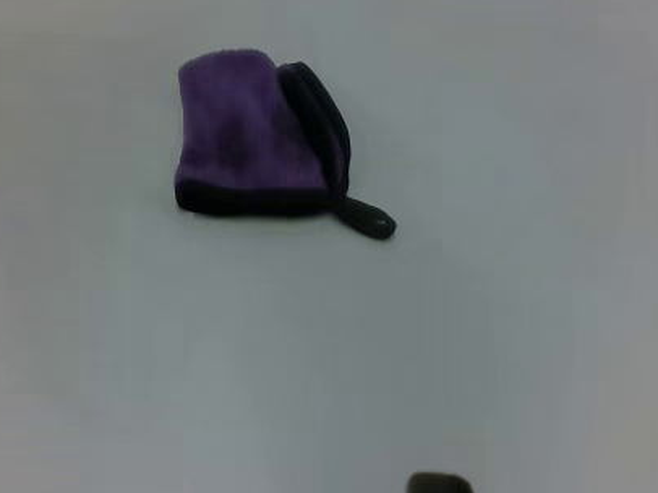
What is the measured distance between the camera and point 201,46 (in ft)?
2.15

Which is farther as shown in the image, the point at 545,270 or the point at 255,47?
the point at 255,47

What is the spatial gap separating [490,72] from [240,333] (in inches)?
9.92

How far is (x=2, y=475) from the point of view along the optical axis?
47.9 cm

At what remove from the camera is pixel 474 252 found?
0.57m

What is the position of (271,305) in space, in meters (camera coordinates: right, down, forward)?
(-0.032, 0.033, 0.543)

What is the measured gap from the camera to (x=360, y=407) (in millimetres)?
511

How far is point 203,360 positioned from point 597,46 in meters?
0.34

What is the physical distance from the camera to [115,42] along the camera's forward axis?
0.65 meters

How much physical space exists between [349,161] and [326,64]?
0.322 ft

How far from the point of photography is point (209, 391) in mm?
511

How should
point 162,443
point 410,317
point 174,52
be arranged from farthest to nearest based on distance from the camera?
point 174,52 → point 410,317 → point 162,443

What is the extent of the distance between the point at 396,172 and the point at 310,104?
0.07m

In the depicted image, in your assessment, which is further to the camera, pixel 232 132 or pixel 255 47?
pixel 255 47

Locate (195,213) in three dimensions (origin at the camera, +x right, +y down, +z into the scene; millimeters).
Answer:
(-78, -20, 574)

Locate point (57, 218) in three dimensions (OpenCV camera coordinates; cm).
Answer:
(-15.8, -1.7, 56.9)

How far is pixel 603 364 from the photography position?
21.02 inches

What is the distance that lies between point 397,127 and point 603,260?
149 millimetres

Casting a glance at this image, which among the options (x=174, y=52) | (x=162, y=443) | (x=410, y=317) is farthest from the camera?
(x=174, y=52)

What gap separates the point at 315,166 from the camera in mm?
572

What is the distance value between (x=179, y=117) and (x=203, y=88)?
1.06 inches

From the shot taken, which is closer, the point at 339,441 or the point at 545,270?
the point at 339,441

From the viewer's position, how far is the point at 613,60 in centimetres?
66.3
